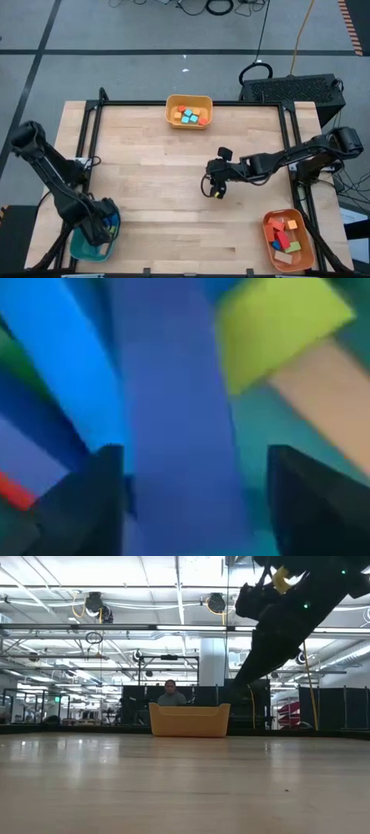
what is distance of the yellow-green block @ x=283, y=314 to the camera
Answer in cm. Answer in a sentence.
It's 13.1 cm away.
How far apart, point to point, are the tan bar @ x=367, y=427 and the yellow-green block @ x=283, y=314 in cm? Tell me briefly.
7.8 cm
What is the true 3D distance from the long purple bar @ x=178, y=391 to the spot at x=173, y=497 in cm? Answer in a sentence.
The distance is about 2.2 cm.
